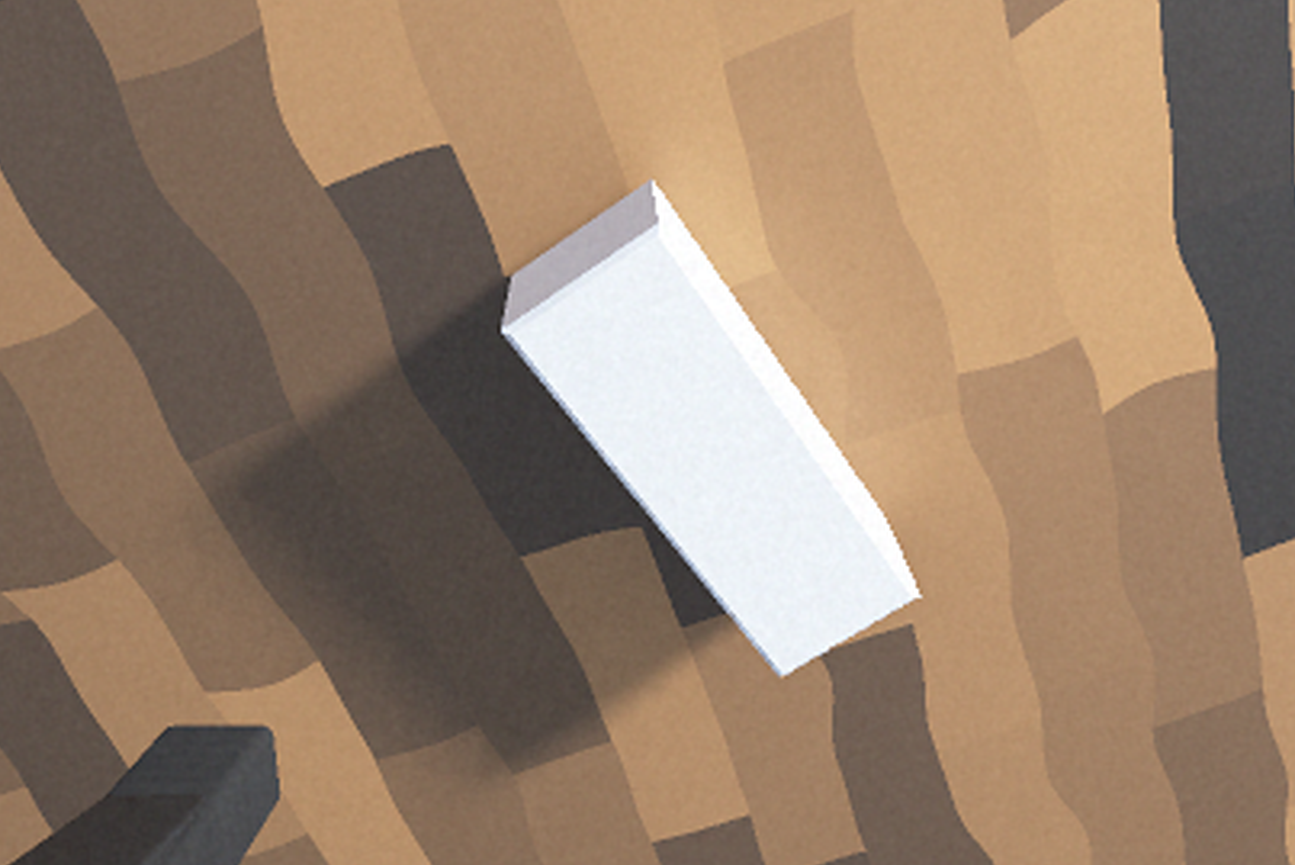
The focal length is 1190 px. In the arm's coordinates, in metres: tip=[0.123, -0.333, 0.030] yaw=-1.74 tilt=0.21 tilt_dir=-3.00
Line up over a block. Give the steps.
Block: at (705, 429)
Going straight down, the gripper lands at: (711, 356)
Gap right in the image ≈ -0.001 m
Gap up in the image ≈ -0.012 m
Image right, in the arm's axes = (cos(yaw), sin(yaw)) = (cos(-1.74), sin(-1.74)) = (-0.168, -0.986)
Image up, in the arm's axes = (-sin(yaw), cos(yaw)) = (0.986, -0.168)
Move = gap right × image right + gap up × image up = -0.001 × (-0.168, -0.986) + (-0.012) × (0.986, -0.168) = (-0.012, 0.003) m
Goal = tip + move = (0.123, -0.333) + (-0.012, 0.003) = (0.111, -0.330) m
Distance to move = √((-0.012)² + 0.003²) = 0.012 m
Lined up to begin with (within 0.02 m)? 0.012 < 0.02, so yes
